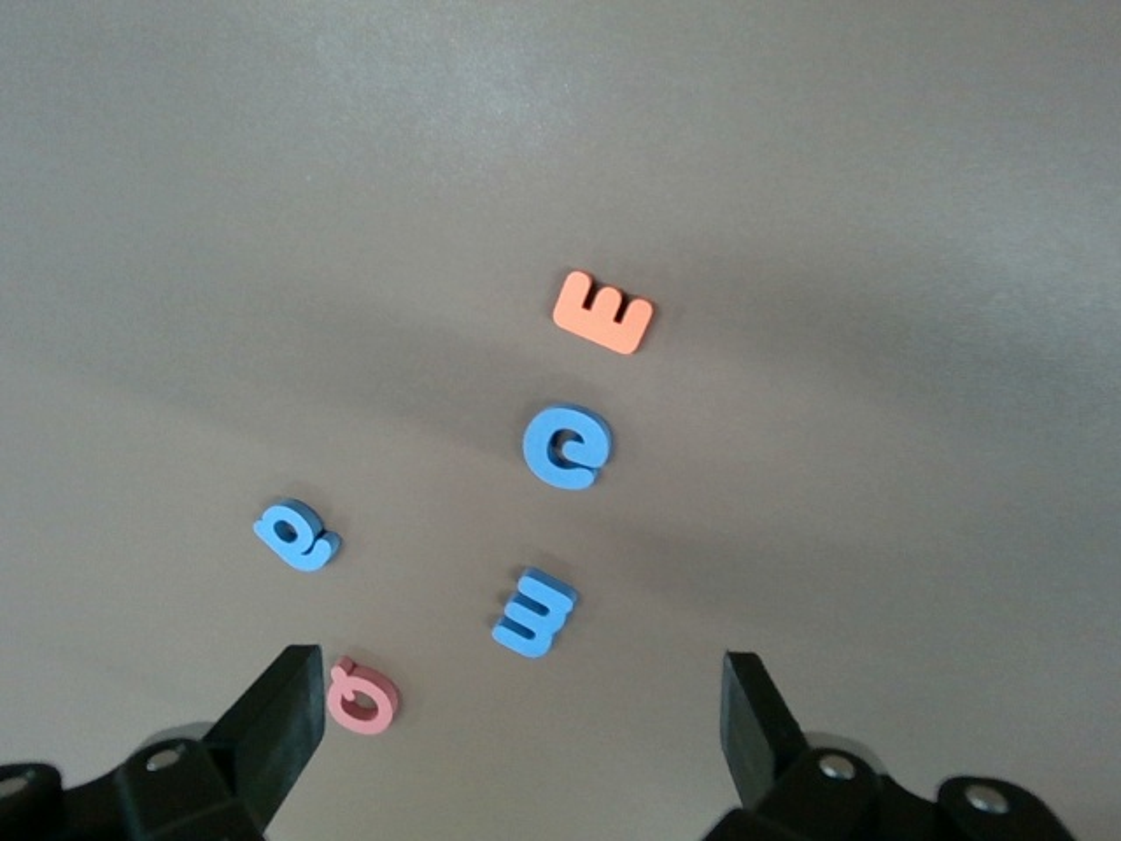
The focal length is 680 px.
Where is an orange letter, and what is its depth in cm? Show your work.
Pixel: (598, 319)
Opposite edges: (561, 294), (644, 332)
Apparent size = √((644 − 561)² + (332 − 294)²) = 91 px
Actual size ≈ 3.2 cm
Distance = focal length × actual size ÷ apparent size = 680 × 3.2 ÷ 91 = 23.9 cm
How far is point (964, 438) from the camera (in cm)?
23.7
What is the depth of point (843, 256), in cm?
22.4
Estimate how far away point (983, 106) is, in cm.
20.3
